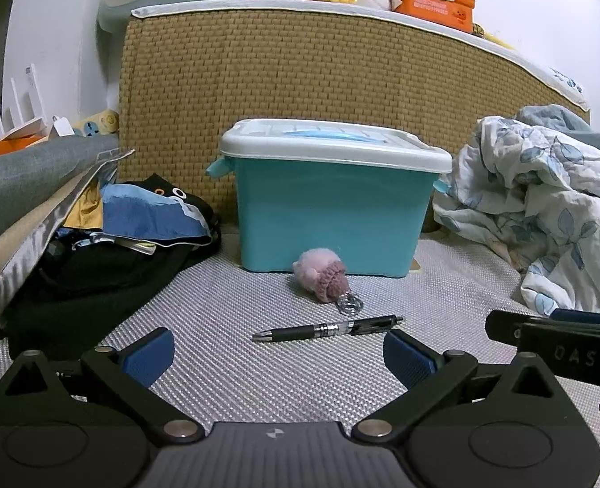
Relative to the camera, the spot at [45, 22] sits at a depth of 0.446 meters.
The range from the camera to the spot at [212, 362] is 0.245 meters.
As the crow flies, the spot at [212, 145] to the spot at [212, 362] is 0.426 meters.
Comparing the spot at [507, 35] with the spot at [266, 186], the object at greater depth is the spot at [507, 35].
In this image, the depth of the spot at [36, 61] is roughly 0.461 meters.
